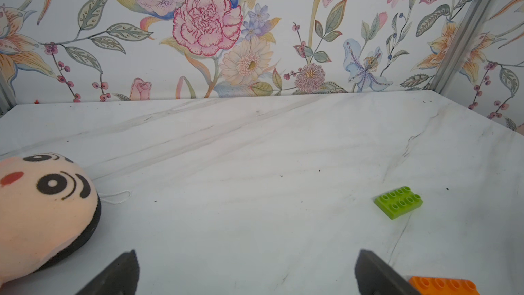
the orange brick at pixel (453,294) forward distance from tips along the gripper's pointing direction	7.4 centimeters
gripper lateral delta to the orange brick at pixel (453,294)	20.5 centimeters to the right
